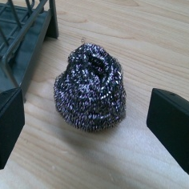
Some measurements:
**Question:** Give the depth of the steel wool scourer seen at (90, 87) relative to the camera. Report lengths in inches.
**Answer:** 4.9 inches

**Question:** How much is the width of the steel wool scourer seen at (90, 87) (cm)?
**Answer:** 5.5 centimetres

